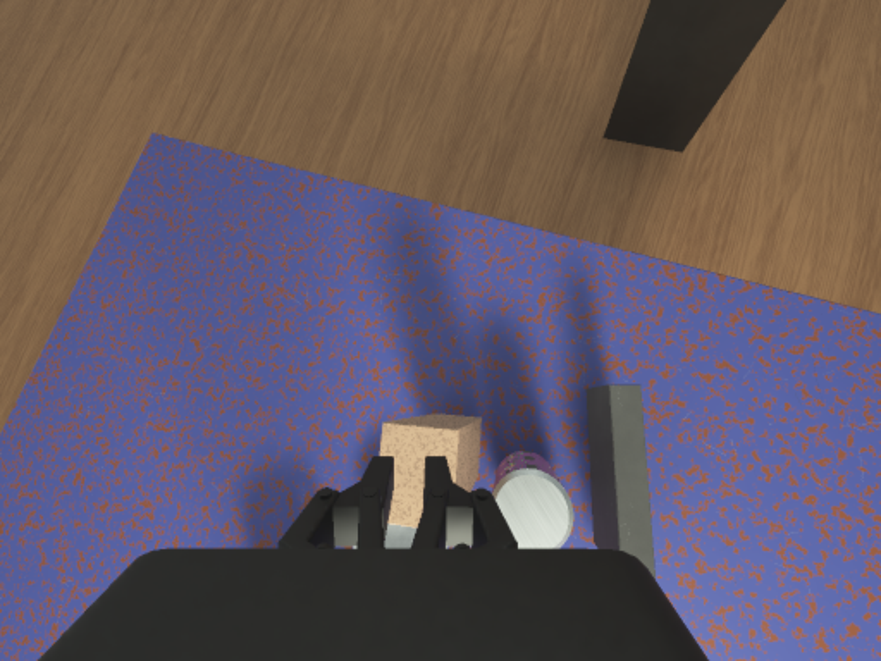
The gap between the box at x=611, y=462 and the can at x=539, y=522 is 4 cm.
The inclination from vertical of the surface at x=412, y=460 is 90 deg.
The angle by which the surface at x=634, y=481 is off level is 0 deg.
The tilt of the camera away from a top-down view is 16 deg.
